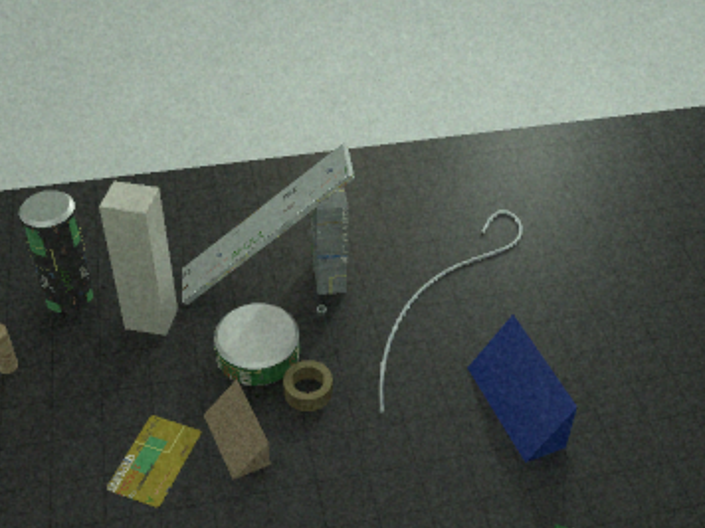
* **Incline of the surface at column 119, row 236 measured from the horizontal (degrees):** 90
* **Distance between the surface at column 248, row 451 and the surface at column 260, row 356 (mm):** 99
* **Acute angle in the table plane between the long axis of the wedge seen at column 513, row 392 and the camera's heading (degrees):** 23
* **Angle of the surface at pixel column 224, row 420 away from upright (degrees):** 46
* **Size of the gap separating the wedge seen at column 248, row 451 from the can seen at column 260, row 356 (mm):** 18
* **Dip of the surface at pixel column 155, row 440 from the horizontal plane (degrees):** 0
